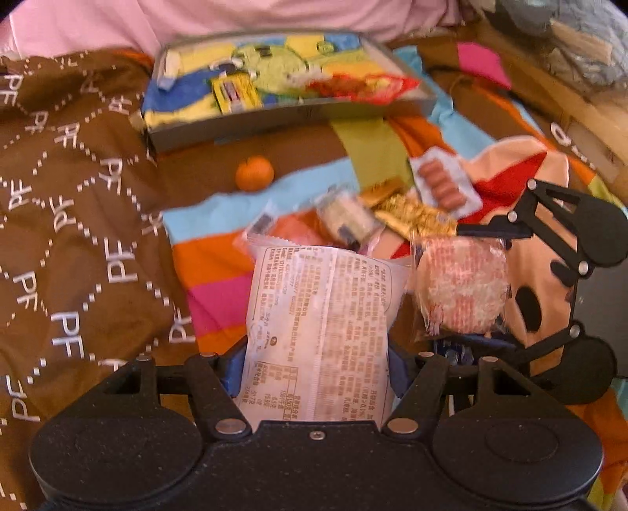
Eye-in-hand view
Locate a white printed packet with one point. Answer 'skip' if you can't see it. (322,314)
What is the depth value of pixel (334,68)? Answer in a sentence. That's 14.6 inches.
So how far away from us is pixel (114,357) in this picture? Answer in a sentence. It's 6.4 inches away.
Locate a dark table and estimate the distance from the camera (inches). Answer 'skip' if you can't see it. skip
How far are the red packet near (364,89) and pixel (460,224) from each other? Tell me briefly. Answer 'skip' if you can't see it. 8.2 inches or so.
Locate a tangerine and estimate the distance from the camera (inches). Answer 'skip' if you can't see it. (254,173), 10.0 inches
